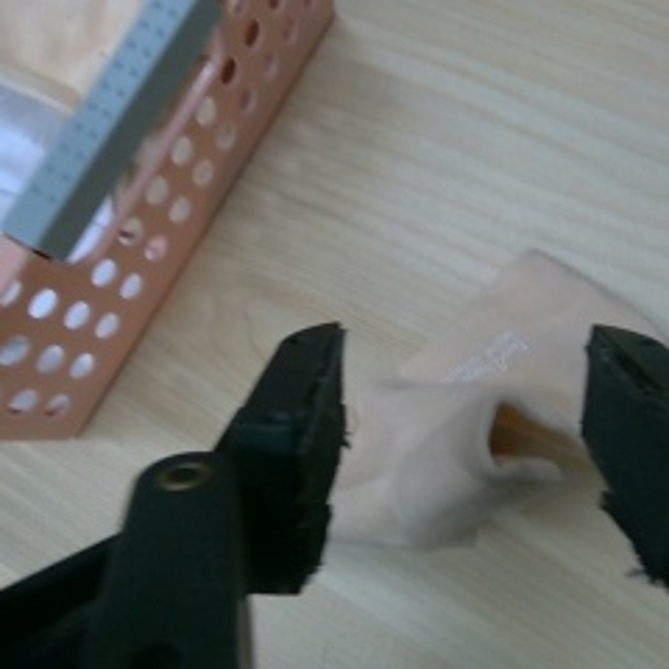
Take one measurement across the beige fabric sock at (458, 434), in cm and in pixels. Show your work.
Actual span: about 11.7 cm
Opposite edges: (339, 536), (620, 299)
Apparent span = sqrt((620 - 339)^2 + (536 - 299)^2) = 368 px
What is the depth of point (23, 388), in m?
0.174
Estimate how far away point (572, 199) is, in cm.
21.0
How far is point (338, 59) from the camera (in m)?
0.233
